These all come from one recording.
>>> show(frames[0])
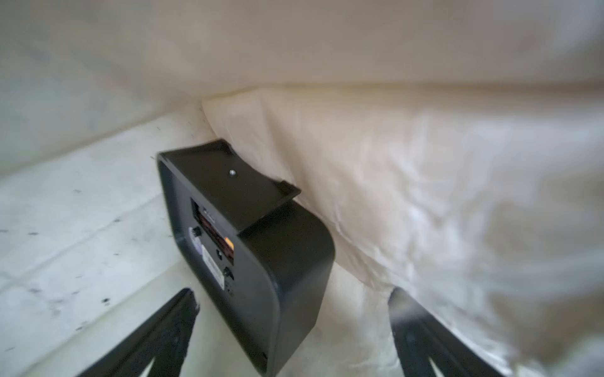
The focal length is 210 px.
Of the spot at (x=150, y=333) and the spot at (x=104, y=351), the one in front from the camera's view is the spot at (x=150, y=333).
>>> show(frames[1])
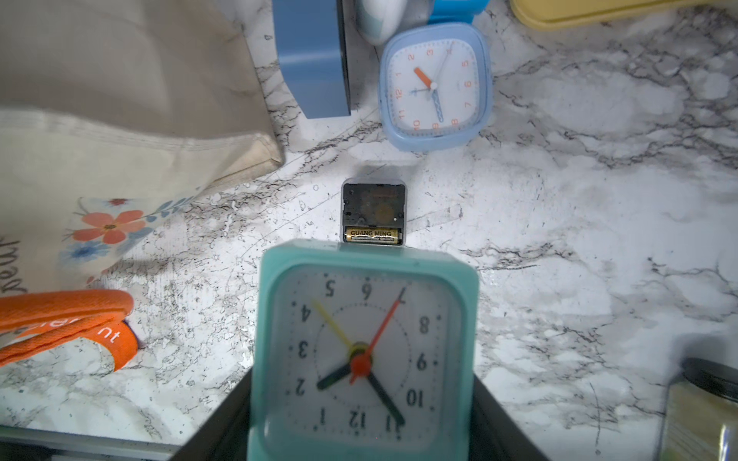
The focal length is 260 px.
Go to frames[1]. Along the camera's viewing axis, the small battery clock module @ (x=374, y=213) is 23.6 centimetres out.
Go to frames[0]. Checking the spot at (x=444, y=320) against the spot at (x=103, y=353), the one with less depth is the spot at (x=444, y=320).
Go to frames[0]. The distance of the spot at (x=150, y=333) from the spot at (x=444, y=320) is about 11.7 centimetres.
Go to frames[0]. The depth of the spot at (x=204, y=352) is 17.8 centimetres.
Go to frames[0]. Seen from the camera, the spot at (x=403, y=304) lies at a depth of 8.5 centimetres.
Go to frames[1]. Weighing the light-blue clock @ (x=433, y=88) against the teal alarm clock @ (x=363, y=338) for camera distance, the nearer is the teal alarm clock.
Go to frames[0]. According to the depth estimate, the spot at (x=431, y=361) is 7.0 centimetres from the camera.
